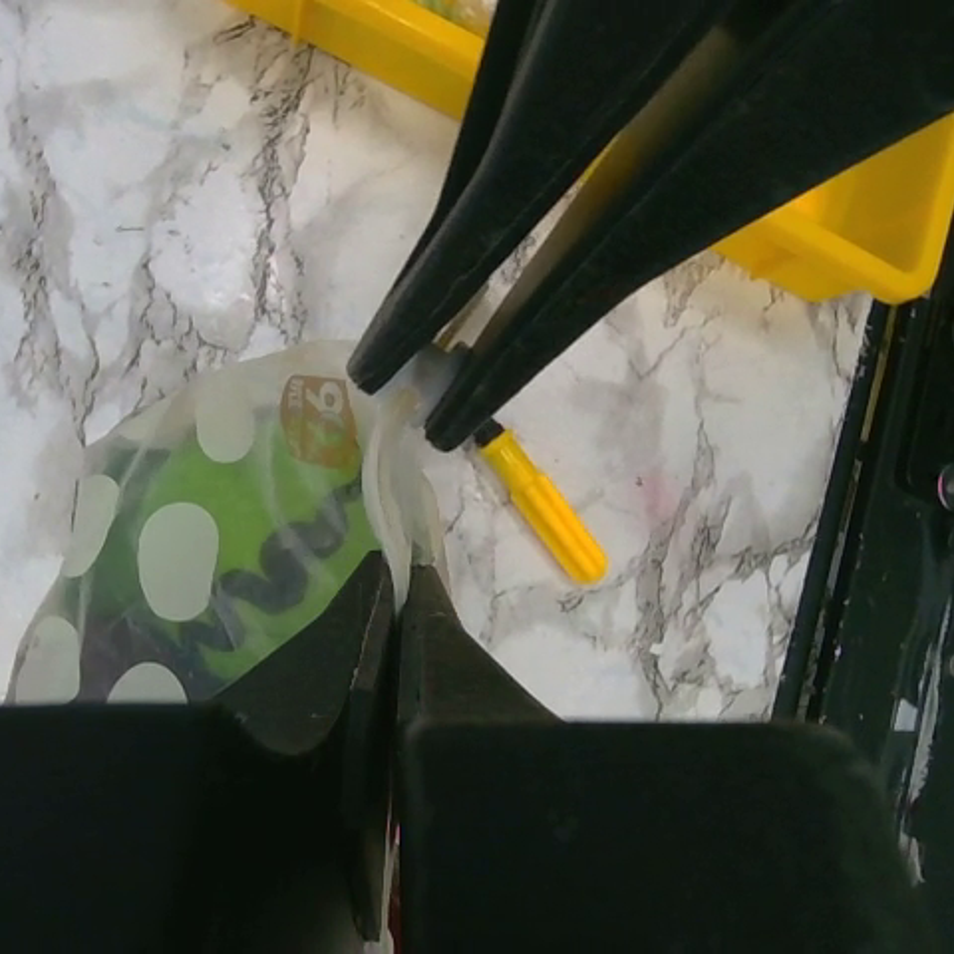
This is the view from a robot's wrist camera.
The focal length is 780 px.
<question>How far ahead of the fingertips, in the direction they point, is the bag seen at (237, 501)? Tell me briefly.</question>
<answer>About 3.5 centimetres along the axis.</answer>
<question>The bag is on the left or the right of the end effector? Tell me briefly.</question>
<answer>From what I can see, left.</answer>
